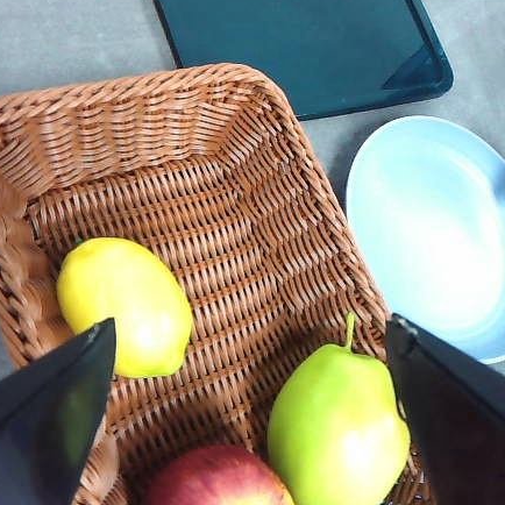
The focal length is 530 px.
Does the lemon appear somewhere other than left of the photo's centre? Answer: No
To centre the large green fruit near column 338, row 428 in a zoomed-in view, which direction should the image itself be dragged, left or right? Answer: Left
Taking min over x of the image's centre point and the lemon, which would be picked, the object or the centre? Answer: The object
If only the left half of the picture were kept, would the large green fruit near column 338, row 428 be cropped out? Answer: Yes
